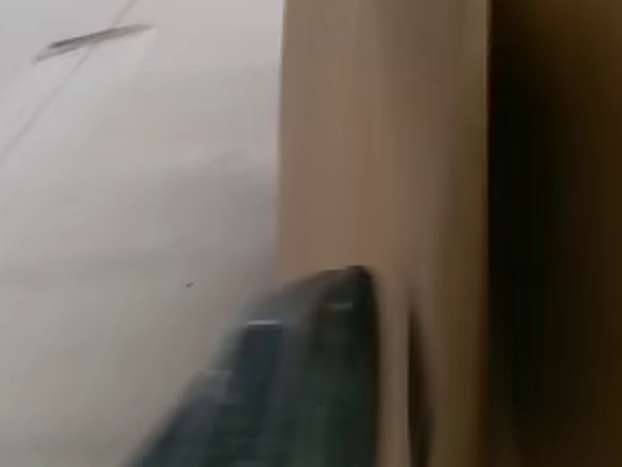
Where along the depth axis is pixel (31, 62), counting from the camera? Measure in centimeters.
43.8 centimeters
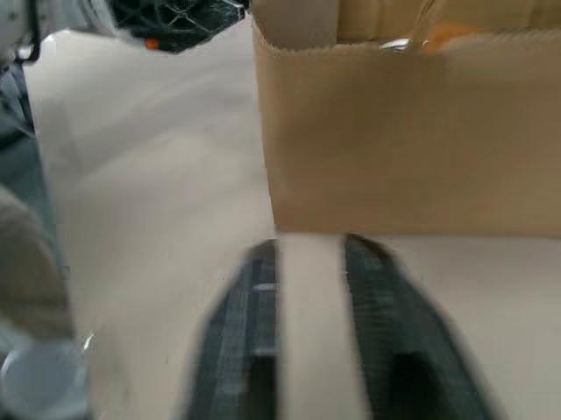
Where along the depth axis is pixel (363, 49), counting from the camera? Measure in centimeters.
10.8 centimeters
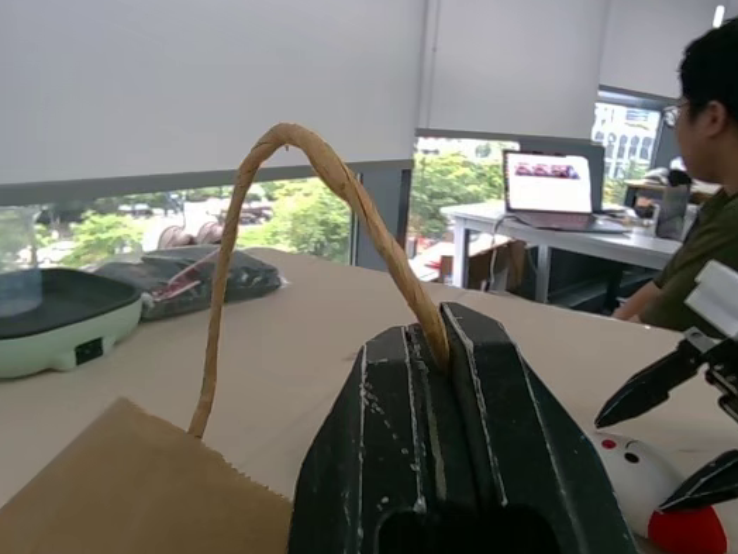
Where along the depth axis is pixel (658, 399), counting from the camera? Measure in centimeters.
33.9 centimeters
